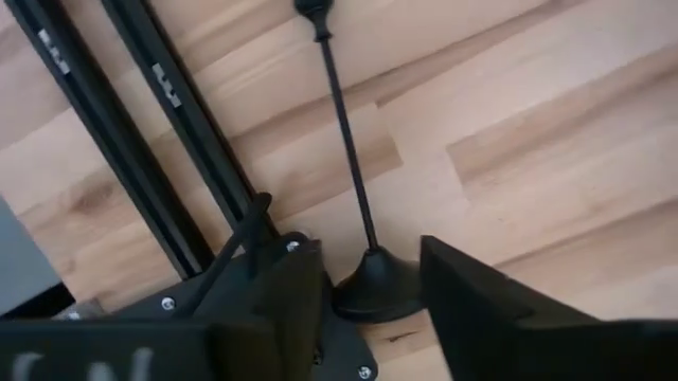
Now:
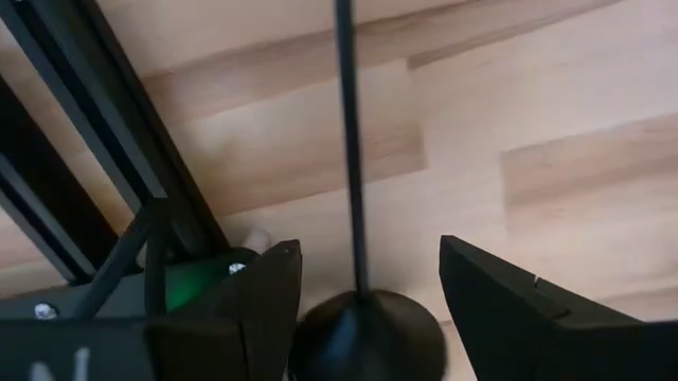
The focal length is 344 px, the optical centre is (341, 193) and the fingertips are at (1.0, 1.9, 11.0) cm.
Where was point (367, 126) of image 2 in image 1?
[359, 146]
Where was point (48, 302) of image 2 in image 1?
[170, 295]
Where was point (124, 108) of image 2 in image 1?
[222, 156]
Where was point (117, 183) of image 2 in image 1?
[222, 207]
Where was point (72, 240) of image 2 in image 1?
[193, 249]
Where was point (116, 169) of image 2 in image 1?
[221, 197]
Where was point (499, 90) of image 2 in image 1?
[434, 108]
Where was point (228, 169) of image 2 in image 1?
[281, 188]
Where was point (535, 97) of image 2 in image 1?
[457, 109]
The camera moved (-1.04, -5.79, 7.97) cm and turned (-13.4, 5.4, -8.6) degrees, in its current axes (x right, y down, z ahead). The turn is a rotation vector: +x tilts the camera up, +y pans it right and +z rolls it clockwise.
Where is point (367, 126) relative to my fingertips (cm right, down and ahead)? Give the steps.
Same point in image 1: (359, 146)
Lens distortion: small
Without the rotation = (359, 146) rotated by (13.4, -5.4, 8.6) degrees = (340, 61)
Parallax in y = 61 − 126 = -65 px
Pixels from centre = 61 − 193 = -132 px
Depth = (focal length × move down − pixels from centre × move ahead) / parallax = (344 × (-5.79) − (-132) × 7.97) / (-65) = (-1991.76 − (-1052.04)) / (-65) = -939.72 / (-65) = 14.5 cm
Right of the camera = (x − centre x) × depth / focal length = (367 − 341) × 14.5 / 344 = 1.1 cm
Down from the camera = (y − centre y) × depth / focal length = (126 − 193) × 14.5 / 344 = -2.8 cm
Offset = (right, down, depth) − fingertips = (1.1, -2.8, 14.5) − (1.0, 1.9, 11.0) = (0.1, -4.7, 3.5) cm
Between the fingers? no
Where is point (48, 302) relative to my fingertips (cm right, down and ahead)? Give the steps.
Same point in image 1: (170, 295)
Lens distortion: small
Without the rotation = (170, 295) rotated by (13.4, -5.4, 8.6) degrees = (126, 186)
Parallax in y = 186 − 302 = -116 px
Pixels from centre = 186 − 193 = -7 px
Depth = (focal length × move down − pixels from centre × move ahead) / parallax = (344 × (-5.79) − (-7) × 7.97) / (-116) = (-1991.76 − (-55.79)) / (-116) = -1935.97 / (-116) = 16.7 cm
Right of the camera ≈ -14.5 cm
Down from the camera ≈ 5.3 cm
Offset = (right, down, depth) − fingertips = (-14.5, 5.3, 16.7) − (1.0, 1.9, 11.0) = (-15.5, 3.4, 5.7) cm
Between the fingers? no
